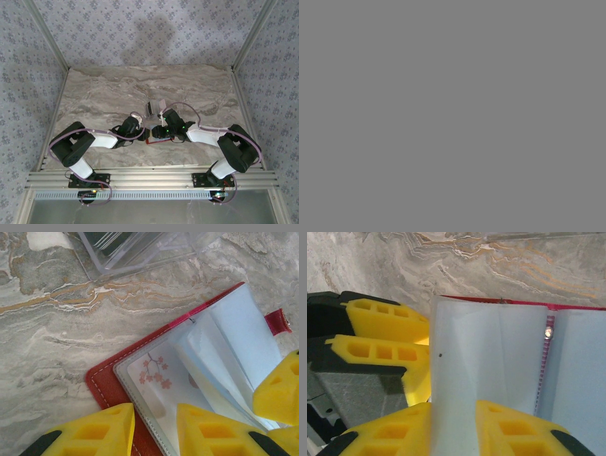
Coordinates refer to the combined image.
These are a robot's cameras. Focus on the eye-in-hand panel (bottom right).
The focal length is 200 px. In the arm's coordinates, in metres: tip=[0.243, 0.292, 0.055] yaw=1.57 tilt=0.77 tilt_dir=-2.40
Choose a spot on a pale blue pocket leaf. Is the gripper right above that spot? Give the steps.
Pale blue pocket leaf: pixel (464, 361)
Going straight down, the gripper lands at: (473, 401)
Offset right in the image ≈ -0.005 m
Offset up in the image ≈ 0.023 m
Image right, in the arm's axes = (cos(yaw), sin(yaw)) = (cos(1.57), sin(1.57)) = (0.001, 1.000)
Image up, in the arm's axes = (-sin(yaw), cos(yaw)) = (-1.000, 0.001)
Move = offset right · image right + offset up · image up = -0.005 · (0.001, 1.000) + 0.023 · (-1.000, 0.001) = (-0.023, -0.005) m
Goal = tip + move = (0.243, 0.292) + (-0.023, -0.005) = (0.220, 0.287) m
Length of the move = √((-0.023)² + (-0.005)²) = 0.024 m
Lined up (within 0.02 m)? 0.024 ≥ 0.02, so no
